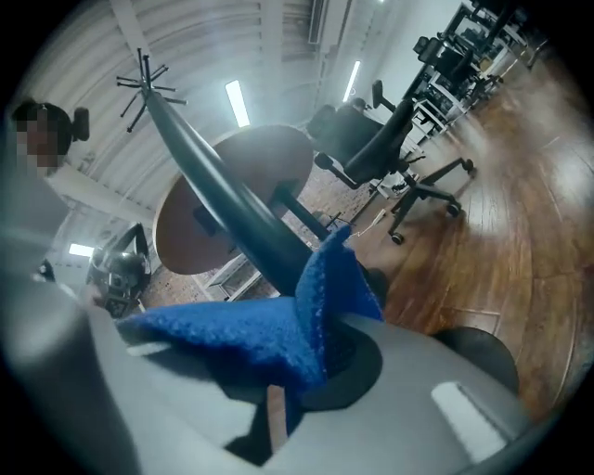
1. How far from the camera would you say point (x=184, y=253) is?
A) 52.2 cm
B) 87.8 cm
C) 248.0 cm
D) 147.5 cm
A
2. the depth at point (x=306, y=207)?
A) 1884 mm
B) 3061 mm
B
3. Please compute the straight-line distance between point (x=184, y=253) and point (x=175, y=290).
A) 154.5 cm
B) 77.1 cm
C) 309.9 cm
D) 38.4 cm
C
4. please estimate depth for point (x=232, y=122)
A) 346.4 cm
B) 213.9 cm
B
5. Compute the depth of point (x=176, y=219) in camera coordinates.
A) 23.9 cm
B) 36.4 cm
B
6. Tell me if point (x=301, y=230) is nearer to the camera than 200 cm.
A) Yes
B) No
B
